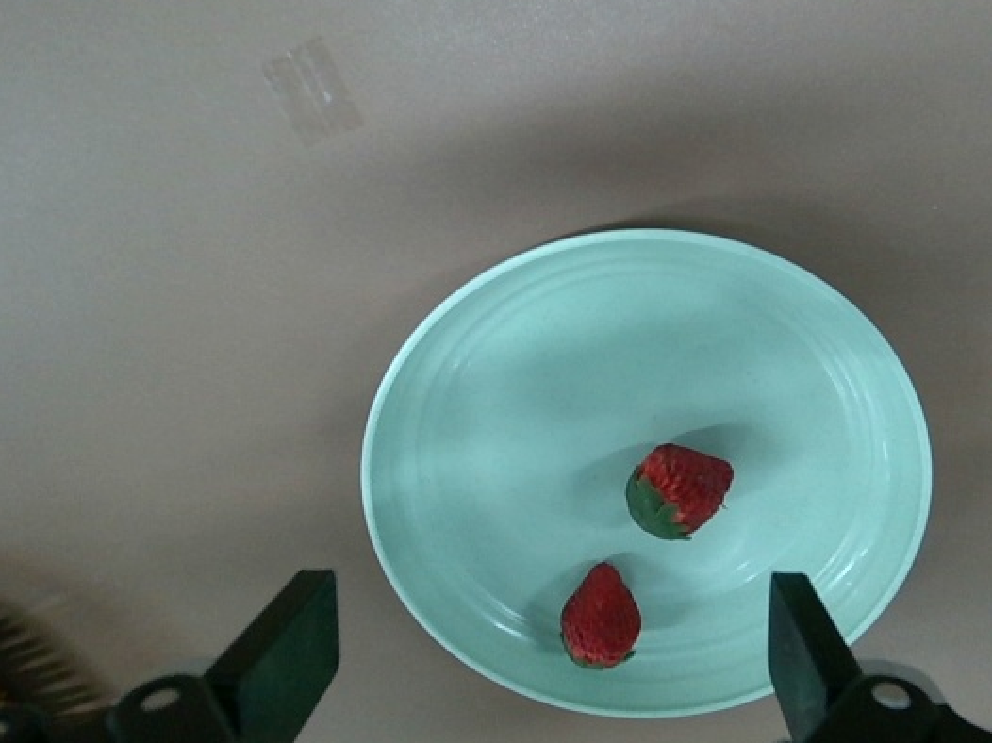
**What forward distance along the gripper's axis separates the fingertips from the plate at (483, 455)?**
0.110 meters.

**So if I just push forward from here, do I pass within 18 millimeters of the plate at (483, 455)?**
Nope.

